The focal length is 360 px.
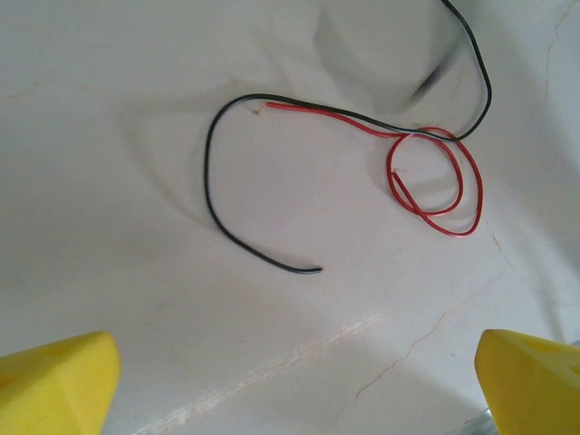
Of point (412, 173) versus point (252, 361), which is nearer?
point (252, 361)

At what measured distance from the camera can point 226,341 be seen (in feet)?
0.692

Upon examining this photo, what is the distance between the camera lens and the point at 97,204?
7.59 inches

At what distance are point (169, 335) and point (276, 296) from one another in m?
0.067

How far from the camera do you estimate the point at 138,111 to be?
0.670 feet

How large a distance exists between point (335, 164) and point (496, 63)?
7.59 inches

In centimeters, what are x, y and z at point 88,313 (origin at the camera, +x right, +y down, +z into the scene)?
(-10.7, 5.1, 18.7)

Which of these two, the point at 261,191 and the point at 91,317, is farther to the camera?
the point at 261,191

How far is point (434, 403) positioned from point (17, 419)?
270 millimetres

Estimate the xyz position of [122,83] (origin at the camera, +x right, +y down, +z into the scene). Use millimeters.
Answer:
(-96, -76, 202)

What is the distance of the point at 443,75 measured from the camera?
29.0 centimetres

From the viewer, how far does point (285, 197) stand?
23.2cm

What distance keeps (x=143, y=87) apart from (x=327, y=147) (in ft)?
0.397

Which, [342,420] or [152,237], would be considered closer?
[152,237]

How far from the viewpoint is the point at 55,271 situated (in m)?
0.183

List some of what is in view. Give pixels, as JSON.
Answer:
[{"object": "looped red cable", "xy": [478, 194]}, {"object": "black cable", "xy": [207, 173]}]

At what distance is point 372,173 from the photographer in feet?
0.843

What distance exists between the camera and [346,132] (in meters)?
0.252
